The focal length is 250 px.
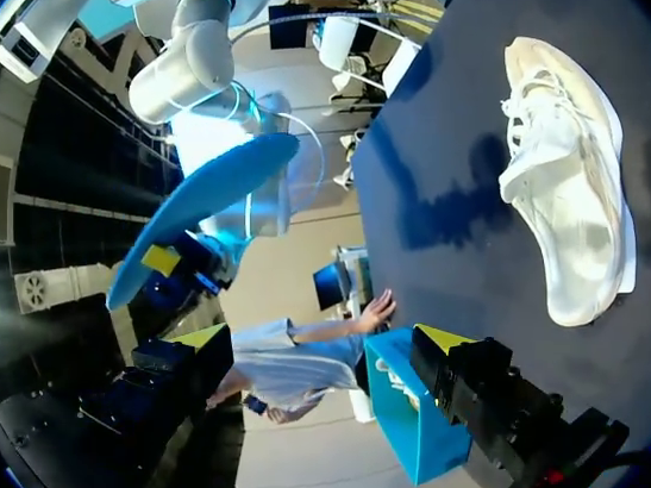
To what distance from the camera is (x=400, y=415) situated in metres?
0.648

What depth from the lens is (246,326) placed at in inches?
92.72

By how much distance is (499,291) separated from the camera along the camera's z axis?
0.327 metres

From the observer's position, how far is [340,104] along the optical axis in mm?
1746

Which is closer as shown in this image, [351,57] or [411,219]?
[411,219]

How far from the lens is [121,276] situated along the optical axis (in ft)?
0.587

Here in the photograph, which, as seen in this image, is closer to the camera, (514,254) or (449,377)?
(449,377)

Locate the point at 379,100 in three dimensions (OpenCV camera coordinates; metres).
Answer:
(0.456, -1.201, 1.837)

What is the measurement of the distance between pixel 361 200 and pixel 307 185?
1285 mm

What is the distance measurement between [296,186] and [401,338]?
5.861ft

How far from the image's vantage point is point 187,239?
295mm

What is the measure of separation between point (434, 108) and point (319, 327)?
84.8 centimetres

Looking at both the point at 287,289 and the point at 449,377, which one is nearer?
the point at 449,377

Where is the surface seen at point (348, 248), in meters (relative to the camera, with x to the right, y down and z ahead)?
(0.175, 0.033, 1.952)

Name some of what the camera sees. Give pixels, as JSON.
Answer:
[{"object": "sneaker", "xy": [569, 229]}]

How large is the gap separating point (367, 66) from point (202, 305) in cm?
537.8

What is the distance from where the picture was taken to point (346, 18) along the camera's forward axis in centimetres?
77.8

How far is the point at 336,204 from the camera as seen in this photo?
7.696 ft
